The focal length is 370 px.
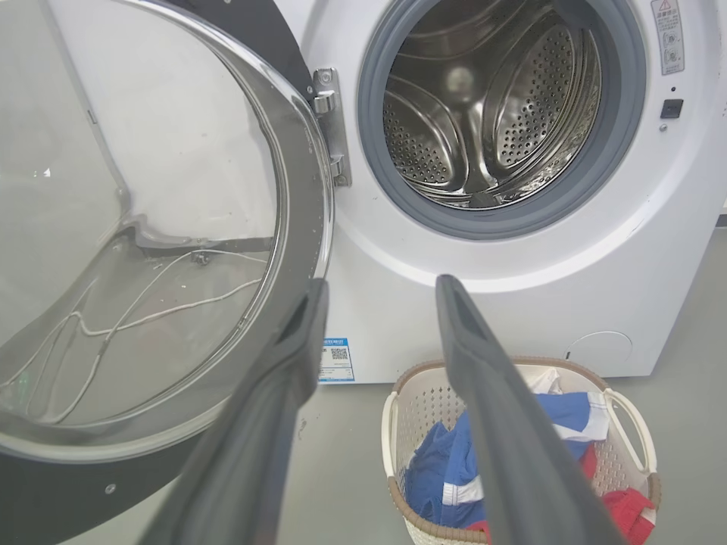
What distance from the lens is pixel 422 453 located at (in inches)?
20.66

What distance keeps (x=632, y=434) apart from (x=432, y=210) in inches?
19.59

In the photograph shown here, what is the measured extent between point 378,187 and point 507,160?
0.450 meters

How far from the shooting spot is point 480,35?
674mm

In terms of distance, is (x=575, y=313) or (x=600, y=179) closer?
(x=600, y=179)

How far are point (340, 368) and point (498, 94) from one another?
643mm

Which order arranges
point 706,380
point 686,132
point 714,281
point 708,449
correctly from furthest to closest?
point 714,281 > point 706,380 > point 708,449 > point 686,132

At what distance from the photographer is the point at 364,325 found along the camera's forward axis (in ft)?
1.993

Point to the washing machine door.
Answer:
[107,250]

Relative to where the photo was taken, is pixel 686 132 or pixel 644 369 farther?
pixel 644 369

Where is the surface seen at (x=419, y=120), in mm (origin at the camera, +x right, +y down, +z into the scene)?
(118, -326, 780)

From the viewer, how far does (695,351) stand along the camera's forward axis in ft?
2.186

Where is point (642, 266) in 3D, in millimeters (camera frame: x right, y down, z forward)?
(396, -9, 489)

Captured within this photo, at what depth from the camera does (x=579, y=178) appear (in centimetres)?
45.8

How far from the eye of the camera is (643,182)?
0.443 m

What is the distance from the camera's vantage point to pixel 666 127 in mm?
403

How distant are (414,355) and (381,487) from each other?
204 mm

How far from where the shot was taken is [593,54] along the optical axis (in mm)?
410
